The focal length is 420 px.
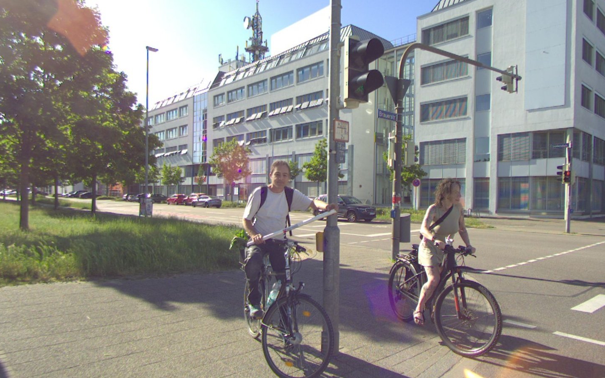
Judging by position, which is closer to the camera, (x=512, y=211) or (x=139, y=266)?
(x=139, y=266)

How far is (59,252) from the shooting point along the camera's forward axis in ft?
24.1

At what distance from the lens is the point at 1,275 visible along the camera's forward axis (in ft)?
20.1

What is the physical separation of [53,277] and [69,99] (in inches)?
493

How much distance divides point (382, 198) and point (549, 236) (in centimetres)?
3466

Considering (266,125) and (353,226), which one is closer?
(353,226)

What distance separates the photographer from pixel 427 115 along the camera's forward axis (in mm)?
41526

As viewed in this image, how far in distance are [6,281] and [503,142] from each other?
37588 mm

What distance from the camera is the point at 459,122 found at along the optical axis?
39055mm

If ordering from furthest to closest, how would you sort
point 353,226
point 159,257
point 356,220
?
1. point 356,220
2. point 353,226
3. point 159,257

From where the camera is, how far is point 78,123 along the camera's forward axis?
15.3 meters

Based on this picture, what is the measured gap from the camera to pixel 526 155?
35152 mm

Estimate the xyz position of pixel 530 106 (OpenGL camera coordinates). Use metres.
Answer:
(18.16, 6.31, -34.94)

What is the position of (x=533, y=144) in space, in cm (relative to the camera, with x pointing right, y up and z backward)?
(1834, 338, -3481)

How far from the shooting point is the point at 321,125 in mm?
51794

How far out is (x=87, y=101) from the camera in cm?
1559

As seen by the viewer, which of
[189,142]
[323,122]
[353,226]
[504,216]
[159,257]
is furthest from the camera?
[189,142]

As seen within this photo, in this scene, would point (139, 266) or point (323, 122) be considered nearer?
point (139, 266)

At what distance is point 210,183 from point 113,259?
6918 centimetres

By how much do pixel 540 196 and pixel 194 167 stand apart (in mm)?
56864

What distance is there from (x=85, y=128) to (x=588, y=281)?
15311 millimetres

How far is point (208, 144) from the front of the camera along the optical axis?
70.1 metres

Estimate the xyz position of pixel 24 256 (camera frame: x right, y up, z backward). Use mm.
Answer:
(-4591, -1066, -6573)
